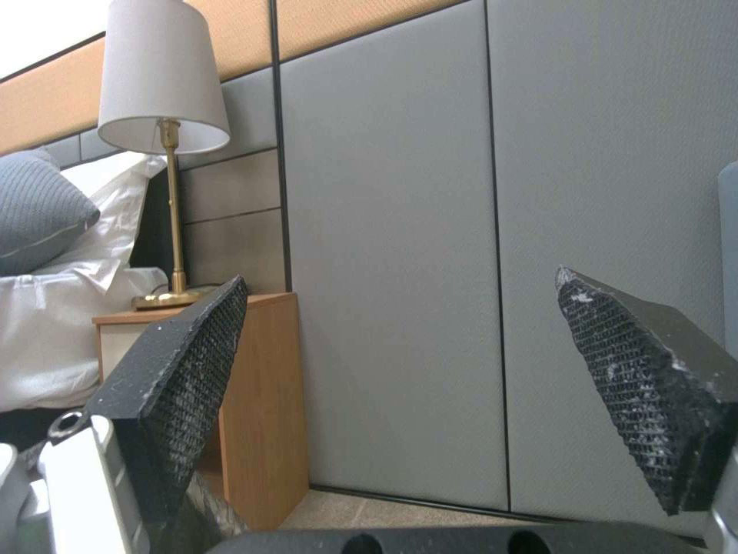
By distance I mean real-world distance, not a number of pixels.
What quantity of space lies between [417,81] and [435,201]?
0.560ft

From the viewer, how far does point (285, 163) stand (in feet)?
2.803

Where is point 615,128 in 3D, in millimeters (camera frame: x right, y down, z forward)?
(388, -177, 586)

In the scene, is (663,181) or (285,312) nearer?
(663,181)

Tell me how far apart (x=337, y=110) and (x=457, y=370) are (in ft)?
1.578

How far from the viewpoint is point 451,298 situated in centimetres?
76.4

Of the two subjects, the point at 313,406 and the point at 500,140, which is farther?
the point at 313,406

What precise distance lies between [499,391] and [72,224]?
954mm

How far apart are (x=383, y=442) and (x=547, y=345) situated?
1.402ft

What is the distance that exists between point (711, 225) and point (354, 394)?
0.721 metres

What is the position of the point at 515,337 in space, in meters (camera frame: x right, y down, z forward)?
(0.284, 0.087, 0.730)

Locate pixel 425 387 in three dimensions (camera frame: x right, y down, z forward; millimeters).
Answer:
(123, 184, 836)

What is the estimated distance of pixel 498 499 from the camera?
0.832m

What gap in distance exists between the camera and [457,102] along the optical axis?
0.675 metres

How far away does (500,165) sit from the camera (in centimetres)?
66.7

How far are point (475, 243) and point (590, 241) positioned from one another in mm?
194

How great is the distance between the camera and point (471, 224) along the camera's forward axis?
713 millimetres

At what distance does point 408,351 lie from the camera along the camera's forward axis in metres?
0.833

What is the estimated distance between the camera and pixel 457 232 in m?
0.727

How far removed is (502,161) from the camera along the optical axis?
26.14 inches

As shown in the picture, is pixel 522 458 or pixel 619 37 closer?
pixel 619 37
